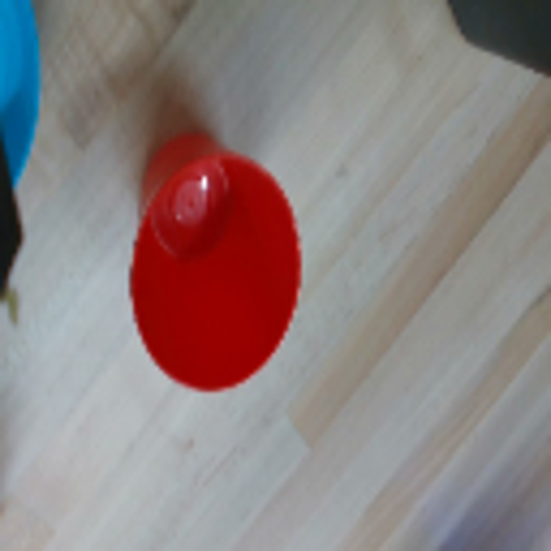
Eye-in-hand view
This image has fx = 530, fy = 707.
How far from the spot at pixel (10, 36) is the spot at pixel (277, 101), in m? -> ~0.139 metres
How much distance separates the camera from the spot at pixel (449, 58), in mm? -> ~332 millimetres
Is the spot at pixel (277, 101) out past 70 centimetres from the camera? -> Nope
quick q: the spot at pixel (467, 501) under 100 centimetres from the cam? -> Yep
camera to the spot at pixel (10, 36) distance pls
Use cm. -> ~26.6 centimetres
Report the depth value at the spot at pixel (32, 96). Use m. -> ~0.256 metres
